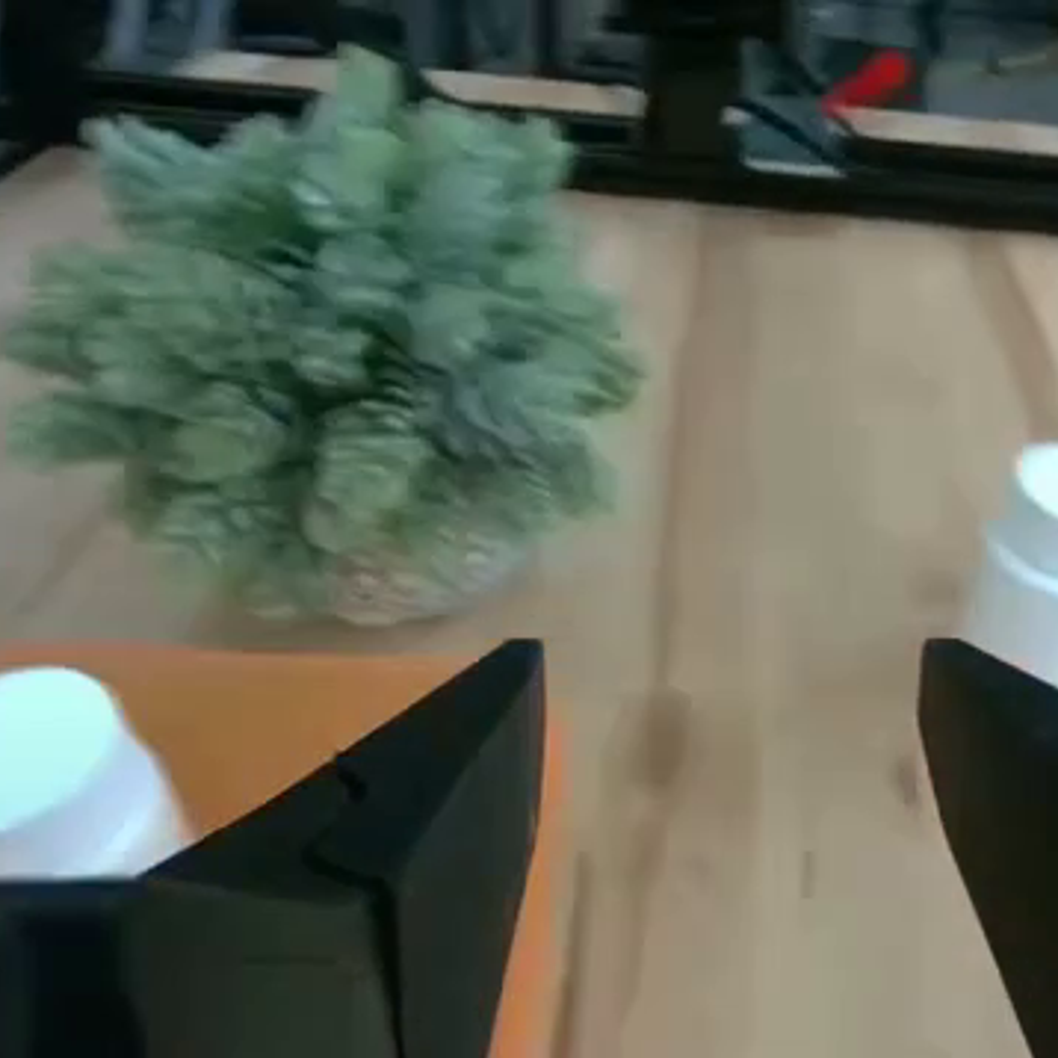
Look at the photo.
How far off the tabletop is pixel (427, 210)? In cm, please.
It's 12.9 cm up.
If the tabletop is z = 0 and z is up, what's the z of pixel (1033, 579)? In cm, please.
Its height is 4.9 cm.
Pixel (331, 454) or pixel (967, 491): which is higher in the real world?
Pixel (331, 454) is higher.
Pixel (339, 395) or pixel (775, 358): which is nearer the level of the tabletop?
Pixel (775, 358) is lower.
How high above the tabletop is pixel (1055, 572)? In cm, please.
Its height is 5.3 cm.
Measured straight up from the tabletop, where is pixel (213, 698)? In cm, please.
It's 6.1 cm up.
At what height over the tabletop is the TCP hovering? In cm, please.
The drop is 13.6 cm.
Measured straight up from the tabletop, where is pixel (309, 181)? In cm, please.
It's 13.5 cm up.
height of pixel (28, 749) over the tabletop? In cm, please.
Its height is 7.3 cm.
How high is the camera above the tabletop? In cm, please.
It's 22.2 cm up.
